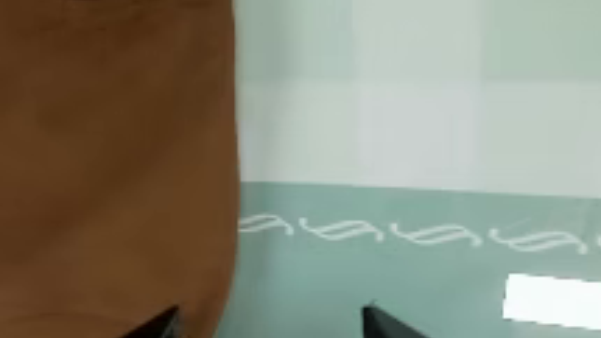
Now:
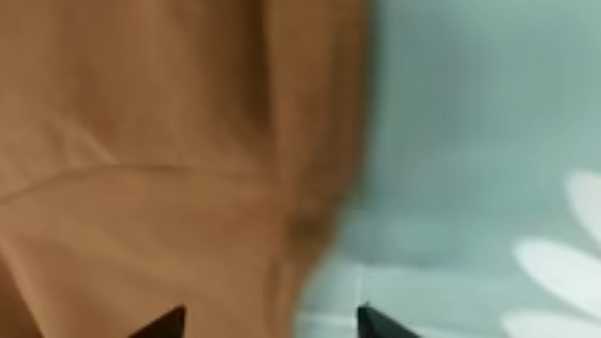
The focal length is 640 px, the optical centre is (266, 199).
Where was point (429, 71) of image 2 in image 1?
[307, 295]
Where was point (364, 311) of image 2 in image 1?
on the gripper
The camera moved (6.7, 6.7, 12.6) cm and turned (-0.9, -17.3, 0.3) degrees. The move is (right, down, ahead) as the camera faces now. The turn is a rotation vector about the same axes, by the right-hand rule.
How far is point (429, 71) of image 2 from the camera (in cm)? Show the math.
Same point in image 1: (307, 295)
Lens distortion: small
Without the rotation = (307, 295) rotated by (0.9, 17.3, -0.3) degrees = (511, 290)
Parallax in y = 290 - 71 = 219 px
Pixels from centre = 290 - 199 = 91 px
Depth = (focal length * move down - pixels from centre * move ahead) / parallax = (640 * 6.7 - 91 * 12.6) / 219 = (4288 - 1146.6) / 219 = 3141.4 / 219 = 14.3 cm
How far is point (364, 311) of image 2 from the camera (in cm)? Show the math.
Same point in image 1: it moves with the camera, so can't triangulate
Depth ≈ 19.0 cm
